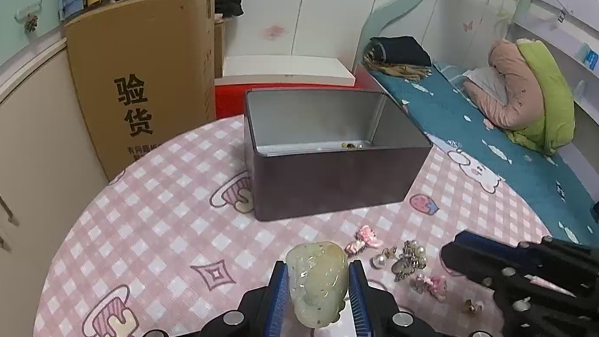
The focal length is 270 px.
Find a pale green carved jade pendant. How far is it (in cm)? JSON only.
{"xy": [318, 283], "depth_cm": 11.8}
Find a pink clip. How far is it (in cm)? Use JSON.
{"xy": [434, 285], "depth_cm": 19.7}
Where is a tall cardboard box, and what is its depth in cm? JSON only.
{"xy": [147, 85], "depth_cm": 61.3}
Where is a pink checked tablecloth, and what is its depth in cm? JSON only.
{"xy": [147, 241], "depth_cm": 17.8}
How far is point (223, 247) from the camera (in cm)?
18.9
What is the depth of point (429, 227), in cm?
23.7
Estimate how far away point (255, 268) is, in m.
0.184
